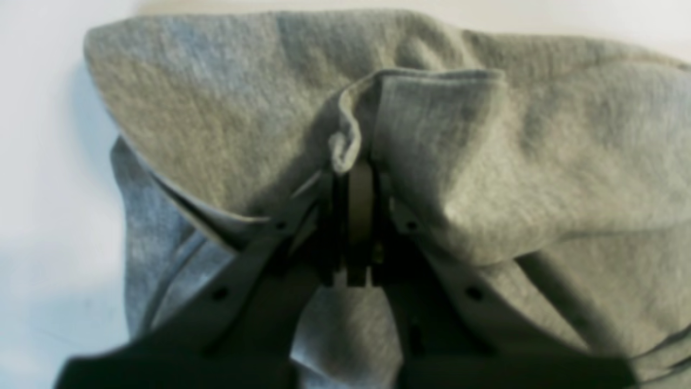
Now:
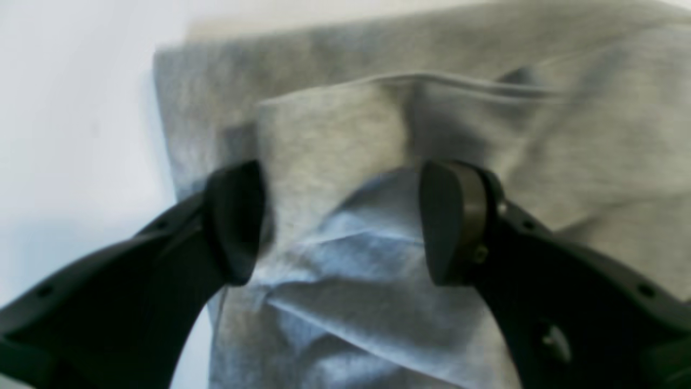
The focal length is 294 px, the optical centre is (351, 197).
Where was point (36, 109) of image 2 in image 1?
out of view
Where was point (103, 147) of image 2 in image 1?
out of view
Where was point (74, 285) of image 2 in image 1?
on the gripper
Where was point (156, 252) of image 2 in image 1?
on the gripper
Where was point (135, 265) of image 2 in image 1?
on the gripper
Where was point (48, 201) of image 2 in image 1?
out of view
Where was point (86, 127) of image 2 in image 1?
out of view
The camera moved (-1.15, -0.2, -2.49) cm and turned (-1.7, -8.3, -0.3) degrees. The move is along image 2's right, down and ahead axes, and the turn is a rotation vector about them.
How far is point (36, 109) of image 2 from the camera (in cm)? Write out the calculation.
In image 1: out of view, so can't triangulate
Estimated depth ≈ 14.7 cm
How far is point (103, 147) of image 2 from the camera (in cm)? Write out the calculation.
In image 1: out of view, so can't triangulate
Estimated depth ≈ 14.3 cm
